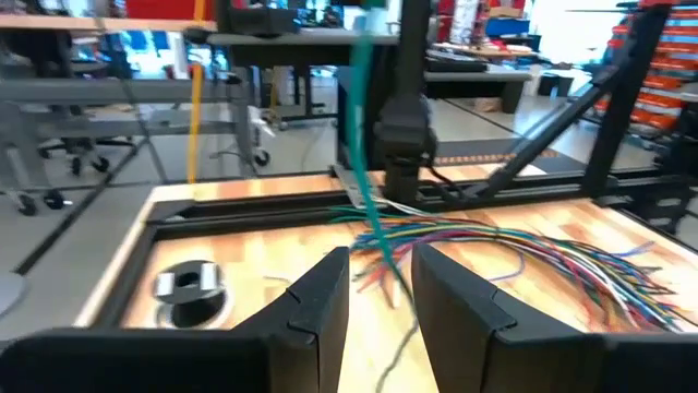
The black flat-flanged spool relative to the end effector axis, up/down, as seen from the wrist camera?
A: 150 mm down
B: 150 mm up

A

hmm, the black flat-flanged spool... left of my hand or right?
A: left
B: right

A

